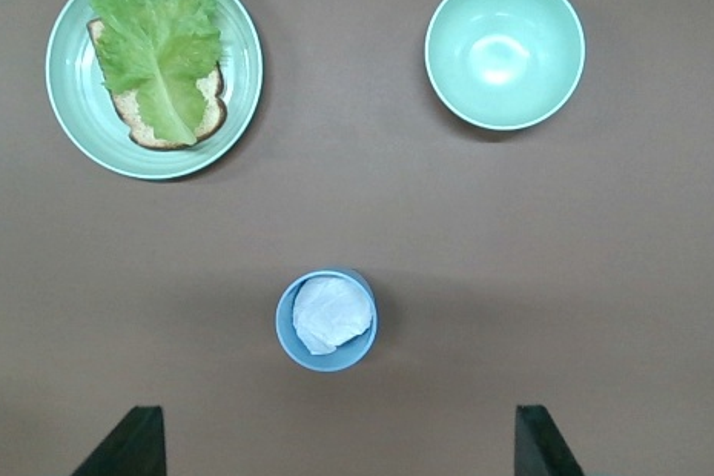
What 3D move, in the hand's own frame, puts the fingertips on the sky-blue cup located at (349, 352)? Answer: Left: 1.5 cm; down: 9.8 cm; forward: 32.3 cm
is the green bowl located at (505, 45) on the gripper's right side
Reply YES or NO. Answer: YES
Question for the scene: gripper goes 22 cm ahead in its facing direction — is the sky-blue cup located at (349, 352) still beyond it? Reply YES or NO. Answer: YES
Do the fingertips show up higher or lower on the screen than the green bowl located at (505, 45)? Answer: Lower
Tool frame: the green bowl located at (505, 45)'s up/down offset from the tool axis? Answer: Up: 16.3 cm
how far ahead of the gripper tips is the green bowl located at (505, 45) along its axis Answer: About 38.9 cm
